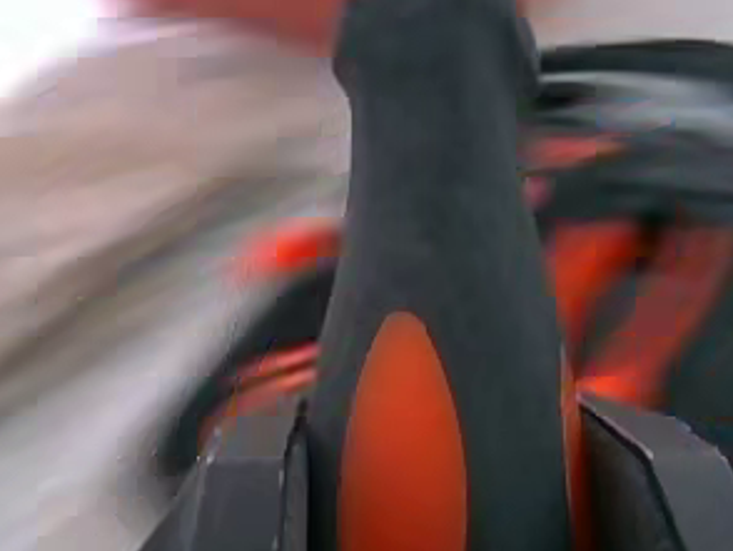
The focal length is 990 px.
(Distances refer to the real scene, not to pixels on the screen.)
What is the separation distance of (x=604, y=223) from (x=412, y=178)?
0.244 metres

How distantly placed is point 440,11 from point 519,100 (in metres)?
0.012

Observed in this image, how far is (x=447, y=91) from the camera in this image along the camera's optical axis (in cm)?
9.5

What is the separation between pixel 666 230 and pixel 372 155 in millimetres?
243

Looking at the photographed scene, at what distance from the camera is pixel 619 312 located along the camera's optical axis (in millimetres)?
293

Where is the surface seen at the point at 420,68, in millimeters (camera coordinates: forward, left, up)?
(97, -5, 20)

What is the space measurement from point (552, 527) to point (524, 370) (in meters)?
0.013

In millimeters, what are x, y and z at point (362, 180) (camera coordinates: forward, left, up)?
(94, 1, 9)

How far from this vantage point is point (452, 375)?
3.08 inches

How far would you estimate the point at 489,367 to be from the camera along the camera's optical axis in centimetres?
7.9

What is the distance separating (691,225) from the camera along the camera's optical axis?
316mm

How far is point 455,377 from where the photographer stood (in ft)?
0.256

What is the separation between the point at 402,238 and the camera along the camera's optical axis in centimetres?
8.7

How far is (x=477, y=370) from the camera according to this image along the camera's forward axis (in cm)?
7.8

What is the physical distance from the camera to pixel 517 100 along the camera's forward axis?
0.328ft

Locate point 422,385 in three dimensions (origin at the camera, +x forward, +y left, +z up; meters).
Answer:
(0.078, -0.004, -0.009)
